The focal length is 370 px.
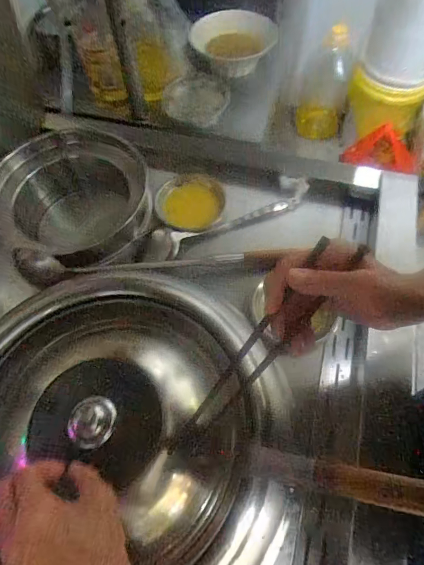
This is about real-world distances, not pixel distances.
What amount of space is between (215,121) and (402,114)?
52.76 inches

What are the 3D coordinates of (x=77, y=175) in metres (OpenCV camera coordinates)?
(-0.290, -0.230, 0.789)

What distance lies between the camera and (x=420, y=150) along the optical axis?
4.803 ft

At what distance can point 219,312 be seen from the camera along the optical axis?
0.60 meters

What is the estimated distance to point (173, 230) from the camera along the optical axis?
713 millimetres

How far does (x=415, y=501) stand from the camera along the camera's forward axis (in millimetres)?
368

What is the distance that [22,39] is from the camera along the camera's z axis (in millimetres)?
740

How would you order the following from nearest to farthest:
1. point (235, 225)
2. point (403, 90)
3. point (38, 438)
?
1. point (38, 438)
2. point (235, 225)
3. point (403, 90)

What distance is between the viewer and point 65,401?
47.3cm

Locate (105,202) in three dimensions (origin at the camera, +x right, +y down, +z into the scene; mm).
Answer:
(-245, -183, 840)

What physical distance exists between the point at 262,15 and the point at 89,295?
902mm

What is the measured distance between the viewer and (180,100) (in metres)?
0.87

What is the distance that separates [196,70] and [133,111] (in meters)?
0.17

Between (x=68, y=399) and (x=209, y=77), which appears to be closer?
(x=68, y=399)

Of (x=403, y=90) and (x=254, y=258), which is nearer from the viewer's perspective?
(x=254, y=258)

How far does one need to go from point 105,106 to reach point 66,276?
489mm

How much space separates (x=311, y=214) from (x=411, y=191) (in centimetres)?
19.5

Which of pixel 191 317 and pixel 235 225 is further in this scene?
pixel 235 225

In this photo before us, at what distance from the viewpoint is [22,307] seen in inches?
22.29

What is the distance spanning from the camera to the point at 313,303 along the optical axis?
30.6cm

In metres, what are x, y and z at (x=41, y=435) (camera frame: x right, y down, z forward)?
(-0.210, 0.189, 0.451)

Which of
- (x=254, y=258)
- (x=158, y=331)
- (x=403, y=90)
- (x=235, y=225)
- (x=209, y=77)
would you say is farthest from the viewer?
(x=403, y=90)

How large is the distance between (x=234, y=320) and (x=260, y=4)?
849 mm
